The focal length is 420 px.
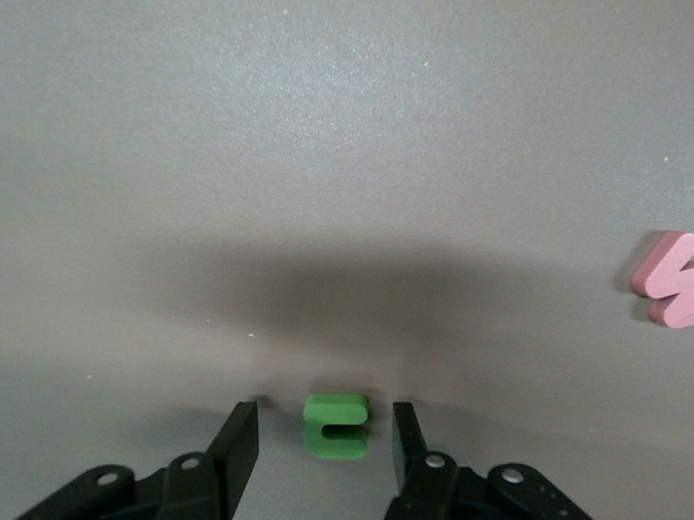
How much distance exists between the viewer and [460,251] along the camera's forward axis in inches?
5.99

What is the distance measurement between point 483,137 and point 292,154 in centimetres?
6.6

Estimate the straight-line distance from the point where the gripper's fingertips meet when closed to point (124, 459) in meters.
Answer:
0.082

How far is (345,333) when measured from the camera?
0.157 metres

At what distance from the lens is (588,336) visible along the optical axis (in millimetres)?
159

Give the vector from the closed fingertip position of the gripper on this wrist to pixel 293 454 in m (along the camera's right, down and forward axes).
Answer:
(-0.012, 0.013, 0.002)

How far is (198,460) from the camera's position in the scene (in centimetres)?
11.5

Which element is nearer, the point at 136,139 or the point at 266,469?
the point at 136,139

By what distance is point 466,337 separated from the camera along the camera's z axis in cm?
15.8

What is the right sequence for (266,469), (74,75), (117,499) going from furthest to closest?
(266,469), (74,75), (117,499)

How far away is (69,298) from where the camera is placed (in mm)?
154

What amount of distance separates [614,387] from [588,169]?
0.280ft

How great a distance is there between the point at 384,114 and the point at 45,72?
0.375 ft

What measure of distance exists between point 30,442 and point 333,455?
0.120m

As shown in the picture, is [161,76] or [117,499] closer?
[117,499]

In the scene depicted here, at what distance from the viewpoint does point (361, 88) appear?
14.1 cm

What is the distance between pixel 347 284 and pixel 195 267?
5.5 centimetres

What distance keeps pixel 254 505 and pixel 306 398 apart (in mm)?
53

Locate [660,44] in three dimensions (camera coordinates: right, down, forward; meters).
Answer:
(0.104, -0.074, 0.140)

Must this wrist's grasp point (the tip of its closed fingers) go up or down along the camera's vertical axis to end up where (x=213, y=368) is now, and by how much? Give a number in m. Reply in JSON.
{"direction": "up", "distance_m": 0.023}

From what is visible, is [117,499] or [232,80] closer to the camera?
[117,499]

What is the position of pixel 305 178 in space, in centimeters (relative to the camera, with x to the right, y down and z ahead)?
(-1.6, -3.0, 14.6)

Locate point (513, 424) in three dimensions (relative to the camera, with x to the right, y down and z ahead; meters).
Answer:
(0.065, 0.063, 0.165)

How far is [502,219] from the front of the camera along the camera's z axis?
150 millimetres

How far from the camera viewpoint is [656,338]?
159mm

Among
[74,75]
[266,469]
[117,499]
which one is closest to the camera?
[117,499]

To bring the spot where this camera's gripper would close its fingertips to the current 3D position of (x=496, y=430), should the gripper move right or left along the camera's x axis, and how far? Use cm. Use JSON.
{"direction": "right", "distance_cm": 6.8}
